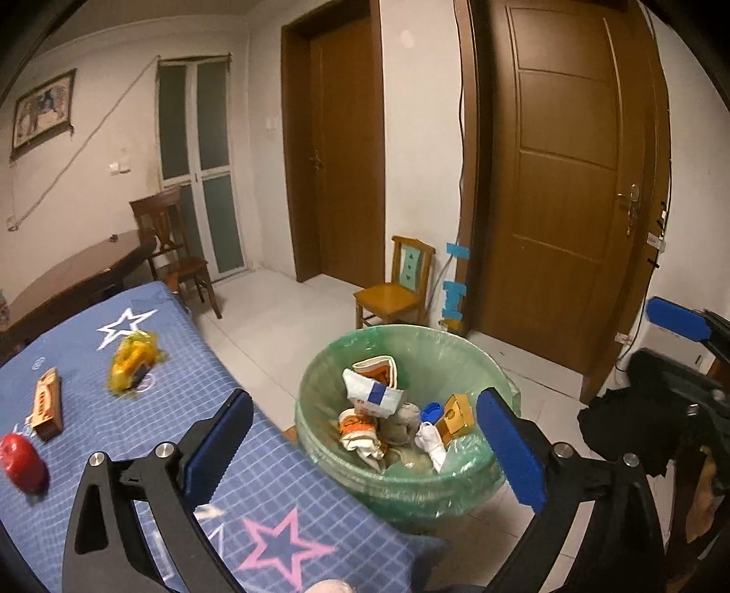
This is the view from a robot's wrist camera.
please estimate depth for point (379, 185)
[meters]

About 1.332 m

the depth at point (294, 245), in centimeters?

About 203.3 cm

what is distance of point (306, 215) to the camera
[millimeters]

About 1972 mm

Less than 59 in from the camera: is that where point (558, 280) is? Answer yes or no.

Yes

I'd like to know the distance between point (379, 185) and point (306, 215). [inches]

About 32.4 in

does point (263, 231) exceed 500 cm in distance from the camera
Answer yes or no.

No

